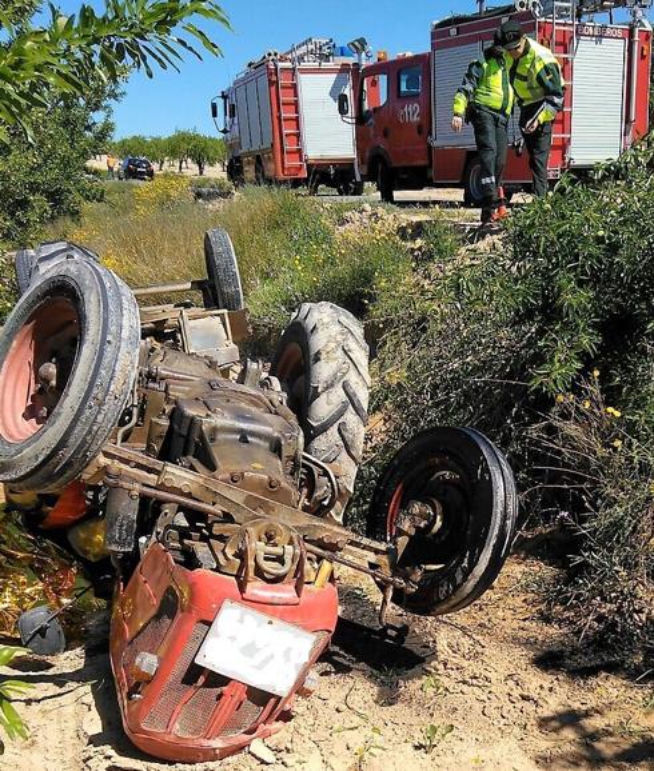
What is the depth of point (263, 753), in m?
2.99
